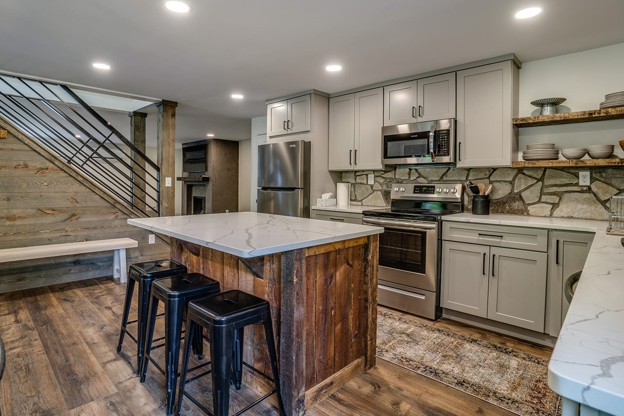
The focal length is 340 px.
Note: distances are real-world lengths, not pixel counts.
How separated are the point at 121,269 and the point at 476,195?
402 cm

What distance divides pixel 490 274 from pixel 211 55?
301 cm

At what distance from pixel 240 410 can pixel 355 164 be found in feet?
9.41

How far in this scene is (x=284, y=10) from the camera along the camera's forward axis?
2.26m

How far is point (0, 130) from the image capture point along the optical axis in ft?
11.6

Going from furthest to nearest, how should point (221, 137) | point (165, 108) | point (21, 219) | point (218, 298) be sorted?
point (221, 137)
point (165, 108)
point (21, 219)
point (218, 298)

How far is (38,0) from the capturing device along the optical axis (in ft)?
7.12

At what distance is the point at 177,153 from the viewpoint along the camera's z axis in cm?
1114

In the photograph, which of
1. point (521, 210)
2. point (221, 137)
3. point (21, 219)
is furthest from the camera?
point (221, 137)

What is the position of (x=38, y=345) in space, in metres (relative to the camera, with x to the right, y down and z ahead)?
(-1.95, 0.98, 2.47)

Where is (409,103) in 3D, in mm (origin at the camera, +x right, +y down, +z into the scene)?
(1007, -1081, 3516)

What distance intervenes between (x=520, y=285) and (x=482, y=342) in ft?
1.73

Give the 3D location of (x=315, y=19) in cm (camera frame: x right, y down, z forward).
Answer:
(2, -131, 237)

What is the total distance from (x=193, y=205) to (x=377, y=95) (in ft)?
23.5

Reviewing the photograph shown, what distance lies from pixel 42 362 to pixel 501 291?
10.8ft

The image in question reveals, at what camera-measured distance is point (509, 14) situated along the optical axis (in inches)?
88.2

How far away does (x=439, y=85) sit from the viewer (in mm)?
3307

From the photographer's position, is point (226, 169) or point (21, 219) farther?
point (226, 169)

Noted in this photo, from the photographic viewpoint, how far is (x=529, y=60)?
9.95 ft

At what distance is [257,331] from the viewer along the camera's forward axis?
1.95m

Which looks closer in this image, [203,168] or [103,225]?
[103,225]

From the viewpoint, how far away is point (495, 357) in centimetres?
238

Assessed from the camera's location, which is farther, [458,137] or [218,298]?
[458,137]
